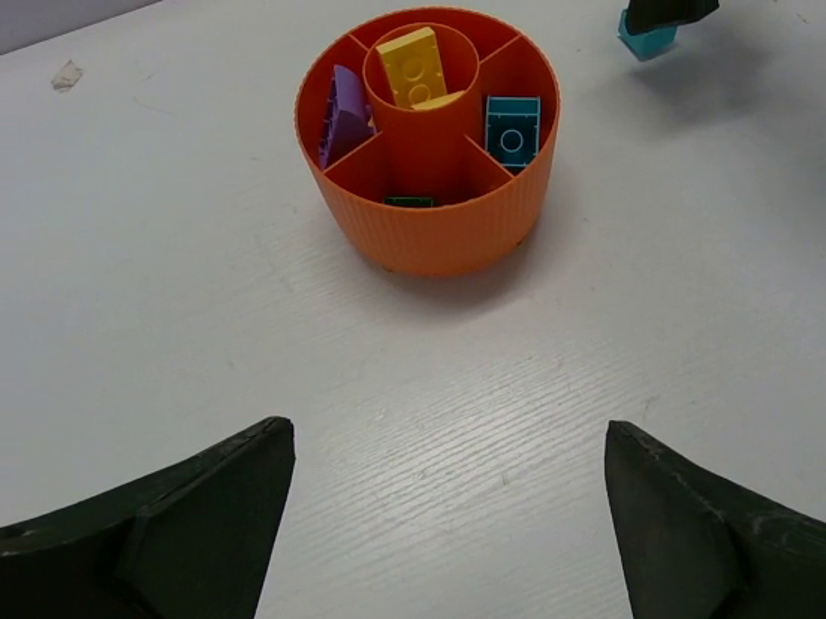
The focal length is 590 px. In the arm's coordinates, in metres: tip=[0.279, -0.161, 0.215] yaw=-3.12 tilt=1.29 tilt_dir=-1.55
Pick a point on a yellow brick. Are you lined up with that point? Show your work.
Yellow brick: pixel (410, 56)
Where the gripper would land if lowered straight down: (466, 533)
Error right in the image ≈ -0.028 m
Error up in the image ≈ 0.234 m
Image right, in the arm's axes = (cos(yaw), sin(yaw)) = (cos(-3.12), sin(-3.12)) = (-1.000, -0.022)
Image up, in the arm's axes = (-sin(yaw), cos(yaw)) = (0.022, -1.000)
Move = error right × image right + error up × image up = -0.028 × (-1.000, -0.022) + 0.234 × (0.022, -1.000) = (0.033, -0.233) m
New position = tip + move = (0.279, -0.161) + (0.033, -0.233) = (0.312, -0.394) m
Distance to move = √(0.033² + (-0.233)²) = 0.235 m
Lined up (within 0.02 m)? 0.235 ≥ 0.02, so no
